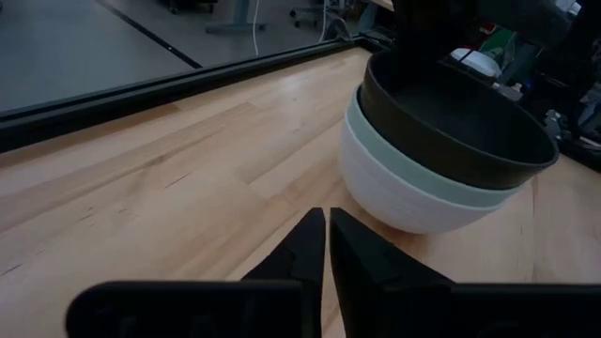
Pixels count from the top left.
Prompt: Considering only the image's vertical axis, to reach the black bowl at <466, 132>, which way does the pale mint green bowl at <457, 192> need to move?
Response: up

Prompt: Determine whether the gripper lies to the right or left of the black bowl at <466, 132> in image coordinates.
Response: left

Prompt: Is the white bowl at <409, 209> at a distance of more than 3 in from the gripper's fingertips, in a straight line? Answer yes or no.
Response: Yes

